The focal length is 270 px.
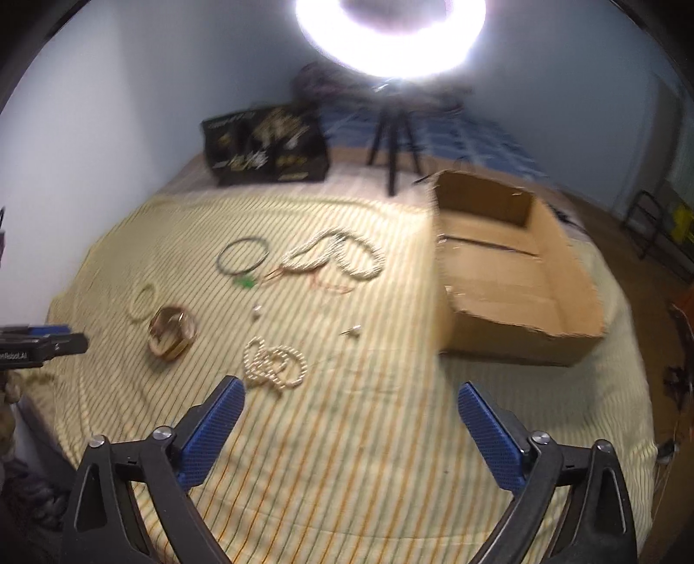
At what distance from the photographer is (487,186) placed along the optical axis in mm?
326

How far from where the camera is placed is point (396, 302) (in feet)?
0.860

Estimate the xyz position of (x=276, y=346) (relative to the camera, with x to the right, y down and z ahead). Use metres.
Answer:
(-0.066, 0.041, 0.234)

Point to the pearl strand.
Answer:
[275,362]

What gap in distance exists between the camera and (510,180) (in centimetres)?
48.1

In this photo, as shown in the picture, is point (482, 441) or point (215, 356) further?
point (215, 356)

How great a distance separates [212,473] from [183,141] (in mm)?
742

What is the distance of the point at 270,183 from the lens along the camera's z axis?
0.444 m

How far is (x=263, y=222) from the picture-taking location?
359mm

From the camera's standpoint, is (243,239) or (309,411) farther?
(243,239)

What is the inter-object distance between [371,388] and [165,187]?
0.644m

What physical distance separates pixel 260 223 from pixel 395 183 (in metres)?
0.226

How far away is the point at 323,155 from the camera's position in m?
0.411

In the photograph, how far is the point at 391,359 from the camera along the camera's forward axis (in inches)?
8.85

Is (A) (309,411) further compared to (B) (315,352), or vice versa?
(B) (315,352)

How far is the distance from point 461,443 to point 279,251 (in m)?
0.284

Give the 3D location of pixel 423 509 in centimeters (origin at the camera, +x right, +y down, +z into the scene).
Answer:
(5.4, 15.1, 14.6)

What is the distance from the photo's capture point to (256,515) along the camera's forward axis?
142mm
